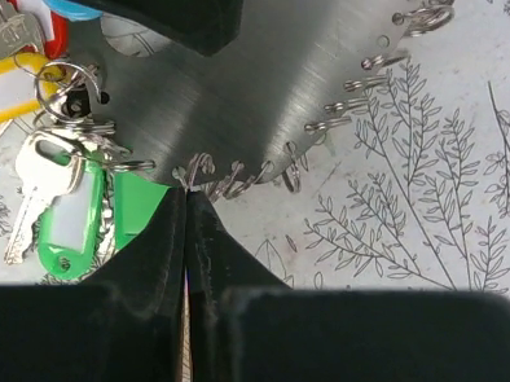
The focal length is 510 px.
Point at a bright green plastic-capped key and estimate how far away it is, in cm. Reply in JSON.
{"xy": [69, 228], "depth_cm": 18.4}
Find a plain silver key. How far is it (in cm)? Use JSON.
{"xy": [45, 179], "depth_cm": 18.2}
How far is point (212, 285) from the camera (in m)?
0.080
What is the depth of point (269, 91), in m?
0.186
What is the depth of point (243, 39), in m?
0.184
